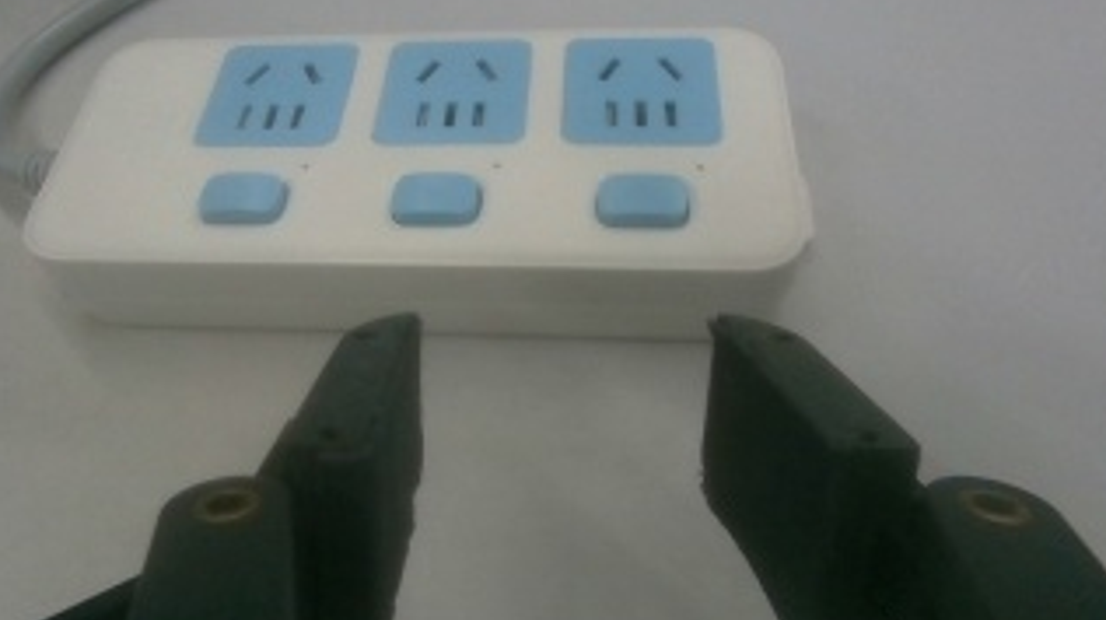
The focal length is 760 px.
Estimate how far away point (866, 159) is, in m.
0.19
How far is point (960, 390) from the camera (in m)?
0.16
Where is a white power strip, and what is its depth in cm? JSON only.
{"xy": [512, 183], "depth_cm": 15.8}
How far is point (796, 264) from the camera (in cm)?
14.8
